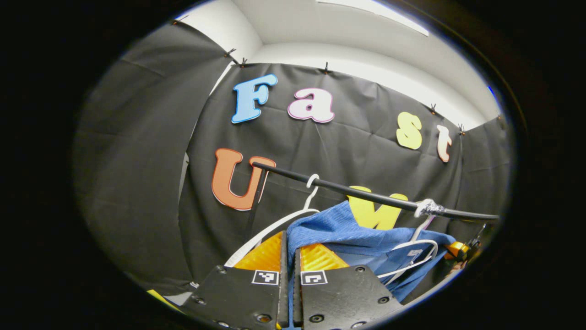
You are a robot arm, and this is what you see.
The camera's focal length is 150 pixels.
measured depth of the surface at (243, 96) (millimeters):
630
camera-to-surface at (369, 189) distance (millimeters):
544
line length the surface at (369, 189) to the surface at (243, 96) (millimeters):
766
farther from lens, the black rail at (366, 194) or the surface at (174, 117):
surface at (174, 117)
depth reading for the surface at (248, 185) (millimeters):
588
range to the surface at (227, 164) (millimeters):
593
the surface at (398, 120) camera depth (millimeters):
553
